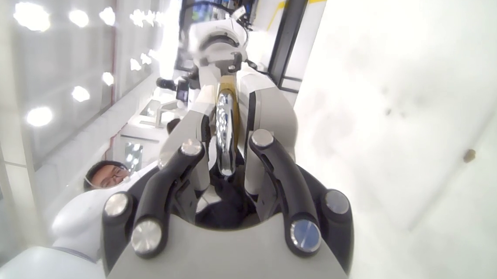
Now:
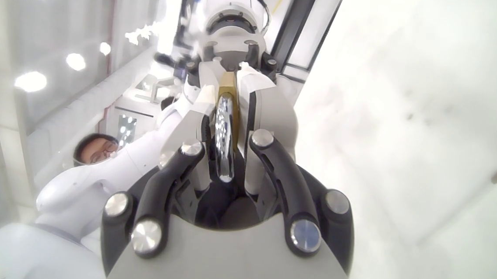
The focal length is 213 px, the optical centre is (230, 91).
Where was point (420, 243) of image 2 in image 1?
[411, 228]
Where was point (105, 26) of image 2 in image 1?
[108, 57]
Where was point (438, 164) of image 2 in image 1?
[417, 152]
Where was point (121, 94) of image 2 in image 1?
[127, 122]
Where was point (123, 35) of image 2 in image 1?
[125, 64]
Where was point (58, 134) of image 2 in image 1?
[66, 167]
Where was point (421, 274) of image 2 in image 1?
[416, 257]
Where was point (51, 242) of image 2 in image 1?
[69, 261]
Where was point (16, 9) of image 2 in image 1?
[21, 48]
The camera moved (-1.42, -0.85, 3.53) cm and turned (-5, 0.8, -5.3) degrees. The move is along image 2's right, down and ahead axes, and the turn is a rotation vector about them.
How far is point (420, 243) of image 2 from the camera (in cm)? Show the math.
Same point in image 1: (411, 228)
Lens distortion: too large to triangulate
Depth by eye ≈ 20.9 cm
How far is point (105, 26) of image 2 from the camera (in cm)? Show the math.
Same point in image 1: (108, 57)
Lens distortion: small
Without the rotation = (108, 57) rotated by (5, -0.8, 5.3) degrees = (106, 26)
Disparity in x = 106 - 105 = 1 px, too small to triangulate
Depth by eye ≈ 514.3 cm
